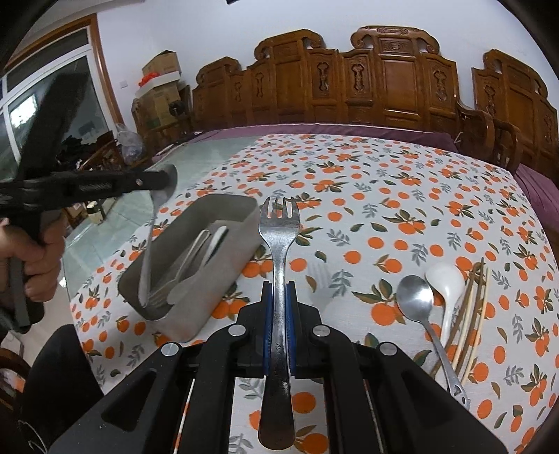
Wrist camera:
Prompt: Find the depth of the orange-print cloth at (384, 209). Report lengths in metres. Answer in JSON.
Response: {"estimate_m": 0.306}

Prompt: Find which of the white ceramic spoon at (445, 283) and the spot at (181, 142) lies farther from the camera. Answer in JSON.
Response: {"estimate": "spot at (181, 142)"}

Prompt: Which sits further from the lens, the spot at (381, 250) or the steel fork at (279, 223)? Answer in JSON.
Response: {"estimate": "spot at (381, 250)"}

